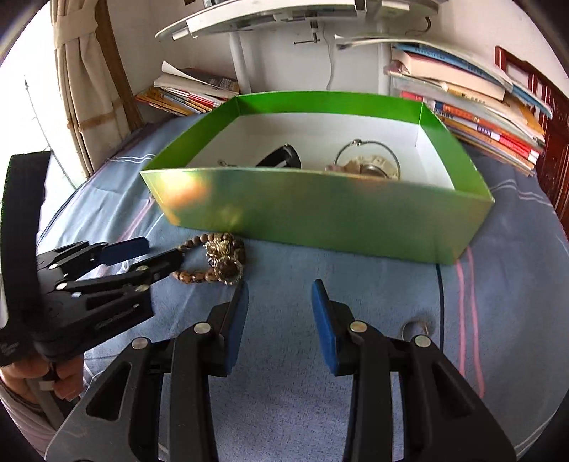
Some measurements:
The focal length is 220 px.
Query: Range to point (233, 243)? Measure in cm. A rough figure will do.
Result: 18 cm
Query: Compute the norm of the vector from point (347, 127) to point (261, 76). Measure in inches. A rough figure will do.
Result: 16 in
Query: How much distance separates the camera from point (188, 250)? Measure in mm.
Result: 193 mm
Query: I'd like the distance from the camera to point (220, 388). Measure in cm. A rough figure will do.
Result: 11 cm
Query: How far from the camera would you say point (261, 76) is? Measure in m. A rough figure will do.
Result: 0.50 m
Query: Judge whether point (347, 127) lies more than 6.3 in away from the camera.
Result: Yes
